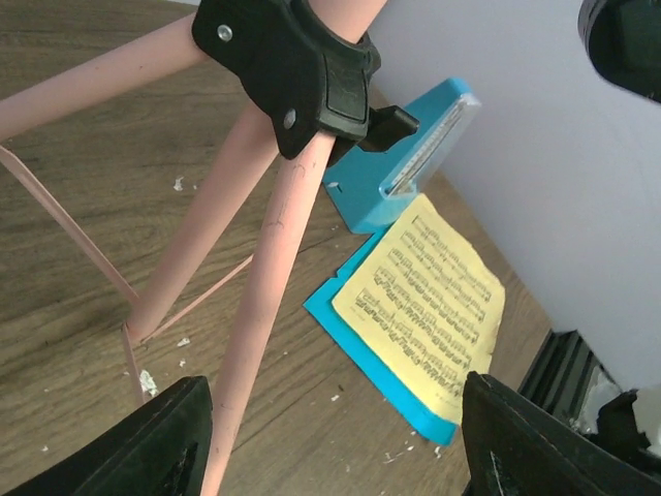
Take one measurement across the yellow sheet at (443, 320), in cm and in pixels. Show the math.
Physical span ≈ 20.6 cm
Endpoints: (375, 248), (488, 367)
Apparent span = √((488 − 375)² + (367 − 248)²) = 164 px
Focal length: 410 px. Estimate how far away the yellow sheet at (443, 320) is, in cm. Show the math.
Depth = focal length × physical span ÷ apparent span = 410 × 20.6 ÷ 164 = 51.5 cm
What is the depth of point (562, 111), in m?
0.648
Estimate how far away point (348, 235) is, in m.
0.511
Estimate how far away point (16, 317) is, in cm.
27.2
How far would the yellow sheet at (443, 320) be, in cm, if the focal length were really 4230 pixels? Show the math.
Depth = focal length × physical span ÷ apparent span = 4230 × 20.6 ÷ 164 = 531.3 cm
